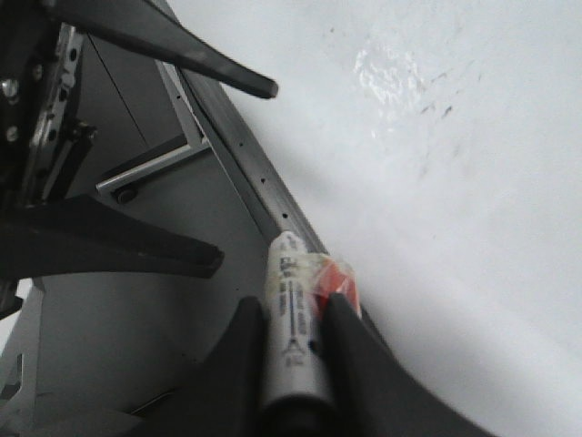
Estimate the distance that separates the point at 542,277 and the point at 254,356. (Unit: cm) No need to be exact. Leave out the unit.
15

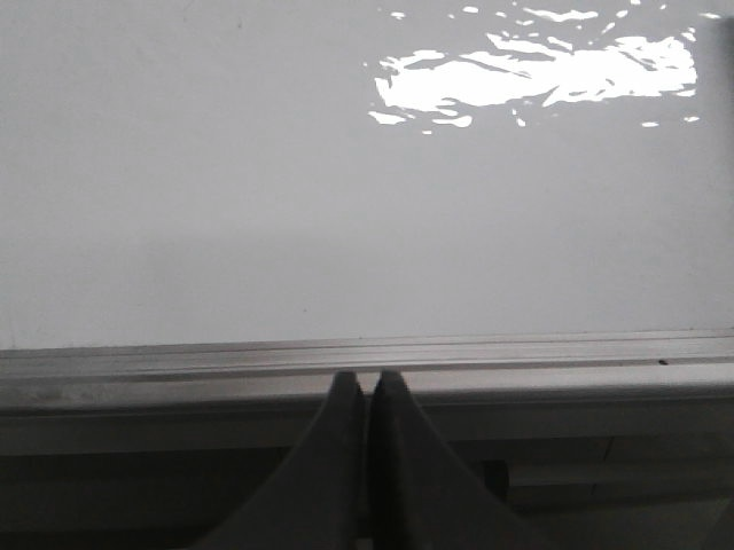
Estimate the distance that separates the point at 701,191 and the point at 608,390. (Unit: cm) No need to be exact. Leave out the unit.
8

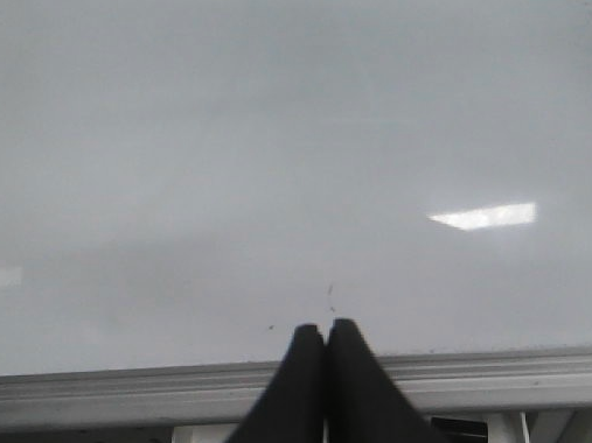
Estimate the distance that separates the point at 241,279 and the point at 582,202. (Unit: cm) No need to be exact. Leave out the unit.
11

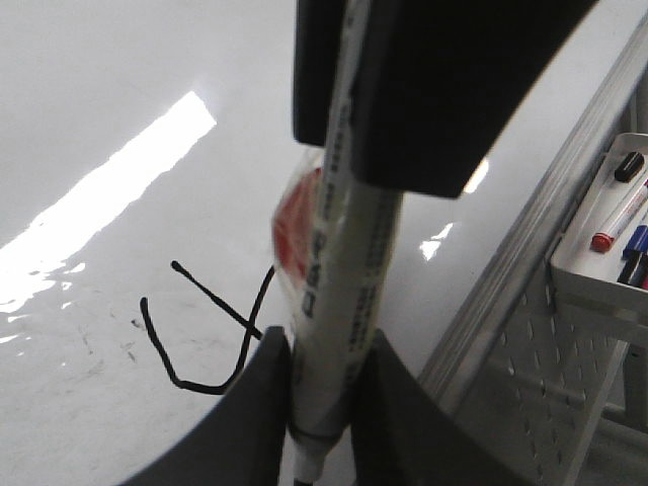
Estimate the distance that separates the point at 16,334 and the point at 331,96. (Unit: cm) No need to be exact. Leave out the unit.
15

